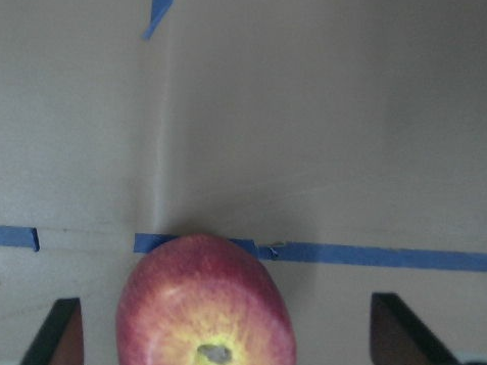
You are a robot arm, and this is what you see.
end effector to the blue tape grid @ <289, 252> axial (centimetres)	8
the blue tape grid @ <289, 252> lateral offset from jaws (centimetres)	right: 4
